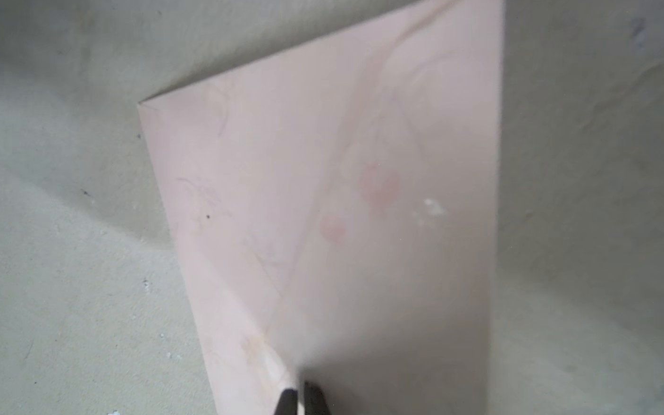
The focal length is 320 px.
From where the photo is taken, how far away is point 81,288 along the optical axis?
0.456ft

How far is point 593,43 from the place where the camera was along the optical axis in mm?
87

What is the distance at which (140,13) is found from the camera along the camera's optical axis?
10.0 cm

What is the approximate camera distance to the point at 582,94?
91mm

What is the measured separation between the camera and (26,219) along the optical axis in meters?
0.132

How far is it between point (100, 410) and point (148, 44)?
186 millimetres

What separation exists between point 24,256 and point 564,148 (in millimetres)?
220

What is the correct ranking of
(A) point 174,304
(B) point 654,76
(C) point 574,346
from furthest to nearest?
(A) point 174,304 > (C) point 574,346 > (B) point 654,76

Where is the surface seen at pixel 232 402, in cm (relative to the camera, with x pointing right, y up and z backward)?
(-4.6, -8.5, -13.9)

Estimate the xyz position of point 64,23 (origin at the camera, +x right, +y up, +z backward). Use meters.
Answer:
(-0.092, 0.059, -0.105)

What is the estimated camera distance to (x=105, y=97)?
0.109 metres

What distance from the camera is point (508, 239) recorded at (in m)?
0.103

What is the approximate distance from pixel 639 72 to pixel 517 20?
31mm

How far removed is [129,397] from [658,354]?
223 millimetres

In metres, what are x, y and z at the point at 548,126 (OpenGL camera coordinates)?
(0.058, 0.020, -0.093)

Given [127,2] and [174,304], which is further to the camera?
[174,304]

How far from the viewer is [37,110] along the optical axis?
0.379 feet

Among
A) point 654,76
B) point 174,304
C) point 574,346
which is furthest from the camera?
point 174,304

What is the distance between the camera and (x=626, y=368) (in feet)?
0.361

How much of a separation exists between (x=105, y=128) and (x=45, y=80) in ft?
0.090

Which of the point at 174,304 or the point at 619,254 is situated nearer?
the point at 619,254

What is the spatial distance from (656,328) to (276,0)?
5.73 inches
